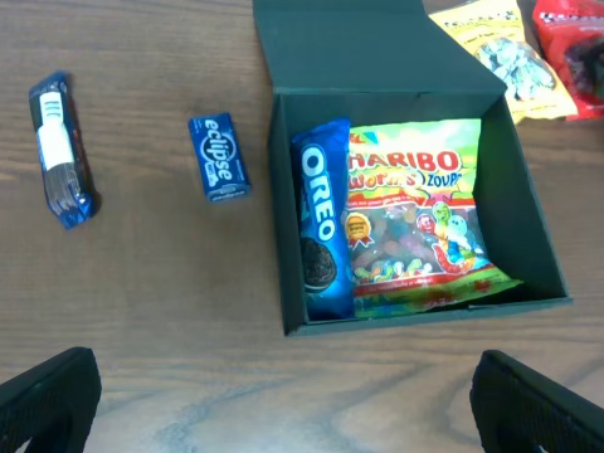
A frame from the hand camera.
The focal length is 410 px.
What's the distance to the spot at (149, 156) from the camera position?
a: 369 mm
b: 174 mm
a
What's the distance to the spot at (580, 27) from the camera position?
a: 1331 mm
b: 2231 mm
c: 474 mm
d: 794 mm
c
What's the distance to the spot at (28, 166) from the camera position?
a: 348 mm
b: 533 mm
a
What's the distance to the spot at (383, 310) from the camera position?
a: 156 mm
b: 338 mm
b
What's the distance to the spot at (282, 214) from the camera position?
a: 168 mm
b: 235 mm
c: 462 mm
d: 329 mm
d
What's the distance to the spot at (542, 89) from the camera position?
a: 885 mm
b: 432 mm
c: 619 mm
b
